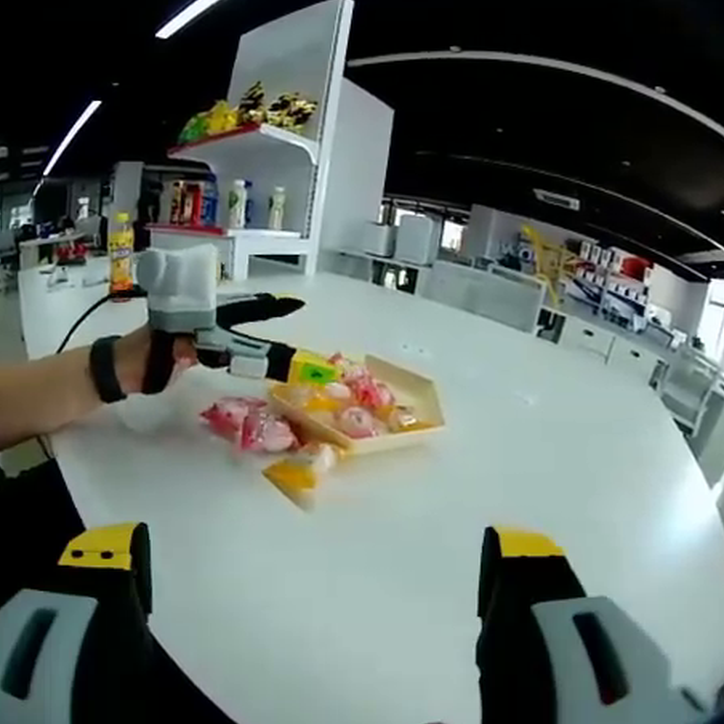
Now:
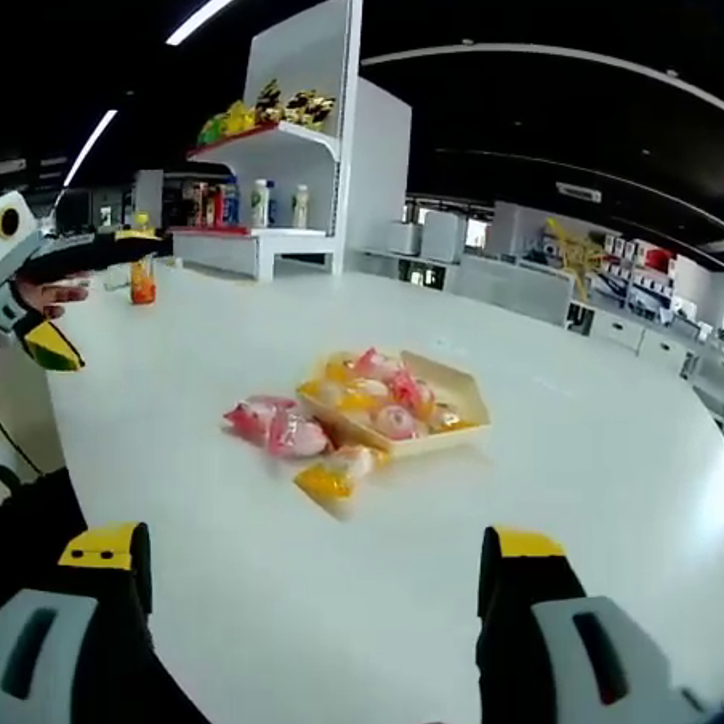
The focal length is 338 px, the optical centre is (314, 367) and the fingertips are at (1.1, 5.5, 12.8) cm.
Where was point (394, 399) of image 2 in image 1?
[357, 401]
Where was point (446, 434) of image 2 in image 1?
[403, 434]
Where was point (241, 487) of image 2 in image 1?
[214, 481]
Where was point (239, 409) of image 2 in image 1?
[214, 408]
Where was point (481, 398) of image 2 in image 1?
[438, 401]
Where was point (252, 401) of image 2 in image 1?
[226, 400]
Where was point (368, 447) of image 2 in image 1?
[330, 444]
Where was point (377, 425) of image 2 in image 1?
[339, 424]
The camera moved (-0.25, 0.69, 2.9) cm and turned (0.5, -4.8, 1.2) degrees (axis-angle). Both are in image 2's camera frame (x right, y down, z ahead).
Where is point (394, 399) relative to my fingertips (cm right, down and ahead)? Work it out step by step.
In image 1: (357, 401)
Lens distortion: small
Without the rotation = (357, 401) rotated by (-0.5, 4.8, -1.2) degrees = (387, 403)
Parallax in x = 387 - 394 = -7 px, too small to triangulate
Depth by eye: about 34.6 cm
Right of the camera: about 8.4 cm
Down from the camera: about 3.3 cm
Offset = (right, down, depth) - fingertips = (8.4, 3.3, 34.6) - (1.1, 5.5, 12.8) = (7.3, -2.2, 21.8) cm
Would closing now pinch that exact spot? no
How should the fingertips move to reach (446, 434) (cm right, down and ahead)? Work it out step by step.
In image 1: (403, 434)
Lens distortion: too large to triangulate
Depth by eye: about 27.6 cm
Right of the camera: about 11.5 cm
Down from the camera: about 5.9 cm
Offset = (right, down, depth) - fingertips = (11.5, 5.9, 27.6) - (1.1, 5.5, 12.8) = (10.4, 0.4, 14.8) cm
Would closing now pinch that exact spot? no
